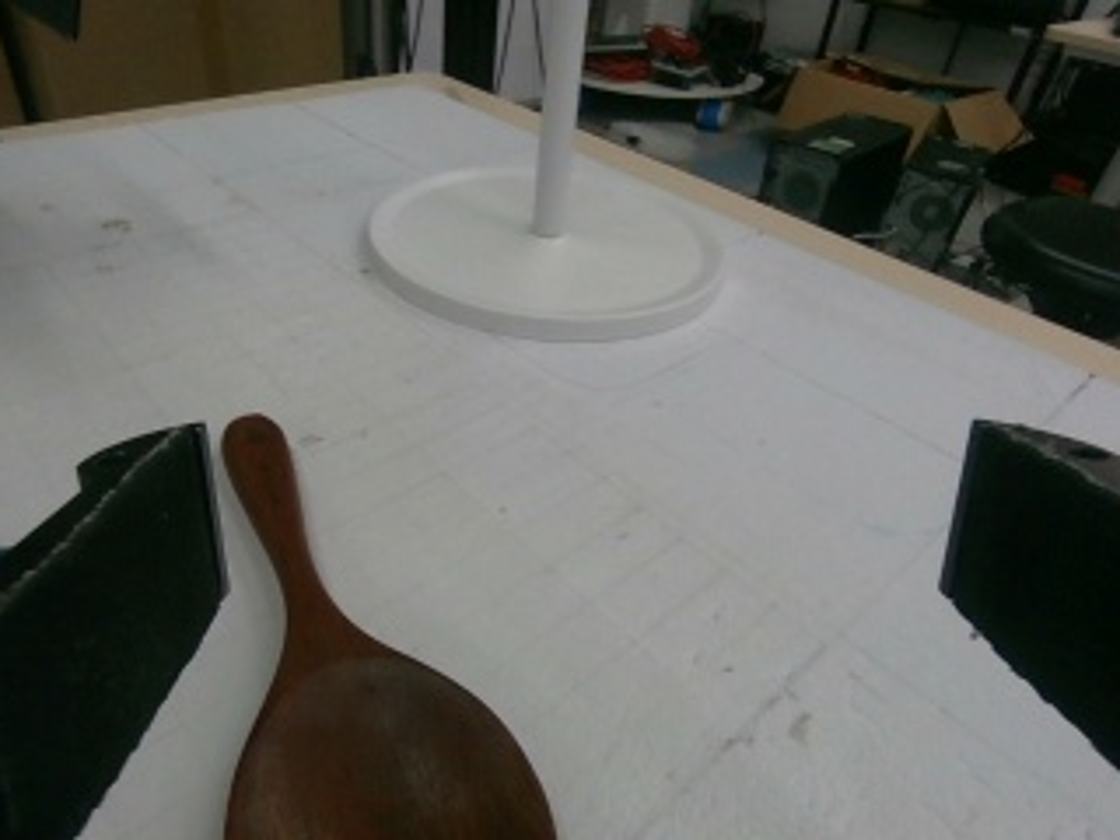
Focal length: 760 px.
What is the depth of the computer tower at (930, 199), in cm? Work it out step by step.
Physical size ≈ 13.7 cm
Edge pixels: (900, 187), (965, 214)
Size in pixels = √((965 − 900)² + (214 − 187)²) = 70 px
Depth = focal length × physical size ÷ size in pixels = 760 × 13.7 ÷ 70 = 148.7 cm
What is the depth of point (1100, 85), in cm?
248.8
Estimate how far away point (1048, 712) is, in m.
0.225
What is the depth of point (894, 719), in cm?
22.1
